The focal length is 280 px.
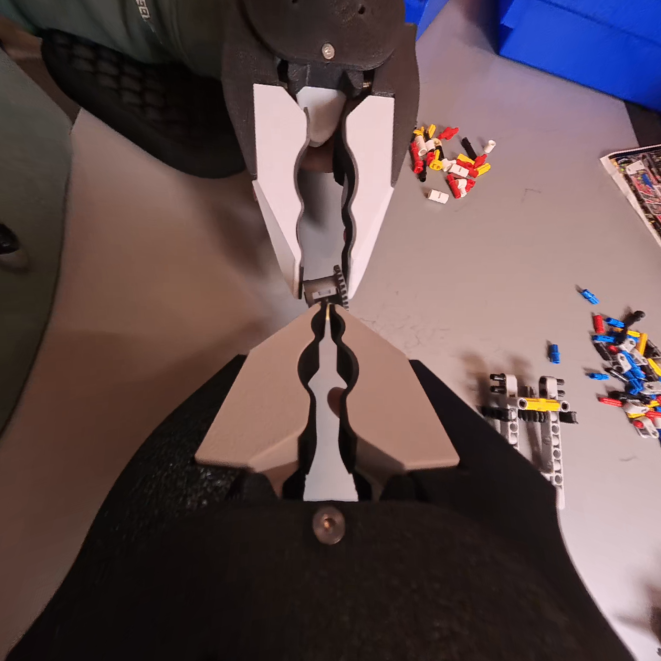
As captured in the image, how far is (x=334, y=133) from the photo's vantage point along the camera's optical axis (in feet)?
0.567

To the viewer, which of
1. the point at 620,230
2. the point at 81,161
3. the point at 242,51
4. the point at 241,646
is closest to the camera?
the point at 241,646

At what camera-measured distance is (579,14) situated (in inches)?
11.09

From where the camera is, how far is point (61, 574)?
0.455 ft

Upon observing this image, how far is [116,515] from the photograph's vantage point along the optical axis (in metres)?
0.054

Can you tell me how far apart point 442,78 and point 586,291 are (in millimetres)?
265

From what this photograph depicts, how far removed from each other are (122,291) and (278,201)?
4.93 inches

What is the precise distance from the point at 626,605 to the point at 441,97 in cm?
44.3

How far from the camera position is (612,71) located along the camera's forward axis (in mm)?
319

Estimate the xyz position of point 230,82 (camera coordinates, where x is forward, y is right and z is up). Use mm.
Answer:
(125, -45, 112)

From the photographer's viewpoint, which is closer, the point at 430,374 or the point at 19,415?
the point at 430,374

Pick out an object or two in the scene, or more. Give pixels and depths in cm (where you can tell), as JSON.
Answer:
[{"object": "grey housing", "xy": [323, 287], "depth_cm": 15.6}, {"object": "booklet", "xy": [640, 186], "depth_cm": 30.2}, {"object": "small tan gear", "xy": [328, 315]}]

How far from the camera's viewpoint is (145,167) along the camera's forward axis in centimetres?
21.0

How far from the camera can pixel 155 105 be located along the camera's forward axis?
0.669ft

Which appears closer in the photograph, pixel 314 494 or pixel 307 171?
pixel 314 494

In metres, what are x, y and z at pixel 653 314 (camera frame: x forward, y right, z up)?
(0.255, 0.297, 0.015)

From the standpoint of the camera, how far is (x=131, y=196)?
202mm

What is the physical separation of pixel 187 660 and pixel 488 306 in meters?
0.250
